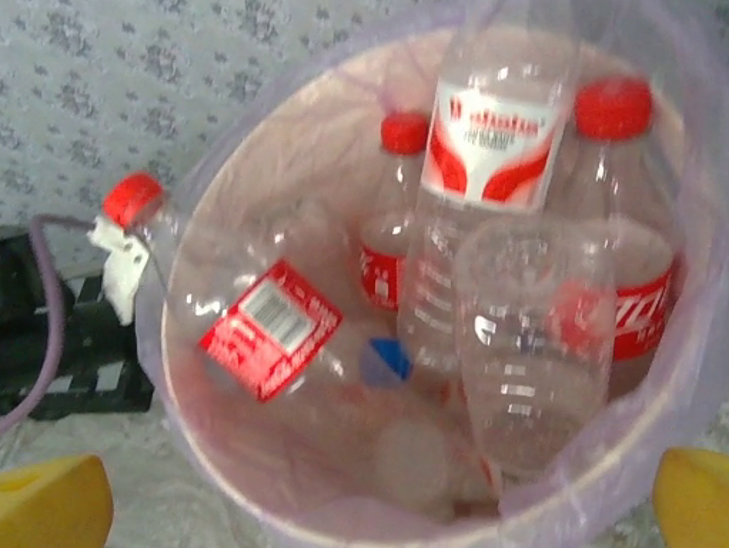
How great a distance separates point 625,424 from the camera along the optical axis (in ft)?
0.573

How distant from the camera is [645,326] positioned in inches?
10.43

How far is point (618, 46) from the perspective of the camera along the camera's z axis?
0.765 ft

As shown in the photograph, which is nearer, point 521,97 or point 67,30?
point 521,97

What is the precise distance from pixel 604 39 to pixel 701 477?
0.212m

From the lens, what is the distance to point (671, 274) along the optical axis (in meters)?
0.258

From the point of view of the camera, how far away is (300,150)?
35.5 cm

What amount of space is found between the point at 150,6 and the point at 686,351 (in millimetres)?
528

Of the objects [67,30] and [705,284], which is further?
[67,30]

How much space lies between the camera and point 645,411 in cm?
17.3

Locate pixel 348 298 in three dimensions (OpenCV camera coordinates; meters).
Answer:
(-0.009, 0.015, 0.342)

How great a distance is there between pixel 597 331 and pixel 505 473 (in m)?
0.091

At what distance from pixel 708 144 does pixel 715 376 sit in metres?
0.086

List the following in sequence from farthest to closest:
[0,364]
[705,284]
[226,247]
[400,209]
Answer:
[0,364] > [400,209] > [226,247] > [705,284]

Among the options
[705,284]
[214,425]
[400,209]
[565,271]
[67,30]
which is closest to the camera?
[705,284]

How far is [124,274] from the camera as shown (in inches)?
18.25

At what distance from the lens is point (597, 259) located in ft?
0.717

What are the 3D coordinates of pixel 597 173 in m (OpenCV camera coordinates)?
(0.100, -0.043, 0.236)

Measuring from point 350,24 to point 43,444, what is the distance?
0.632m

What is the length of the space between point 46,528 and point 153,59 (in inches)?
22.48

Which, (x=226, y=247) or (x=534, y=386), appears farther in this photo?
(x=226, y=247)

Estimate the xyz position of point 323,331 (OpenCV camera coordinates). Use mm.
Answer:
(-20, 28, 276)

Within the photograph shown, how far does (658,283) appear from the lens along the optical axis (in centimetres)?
25.7
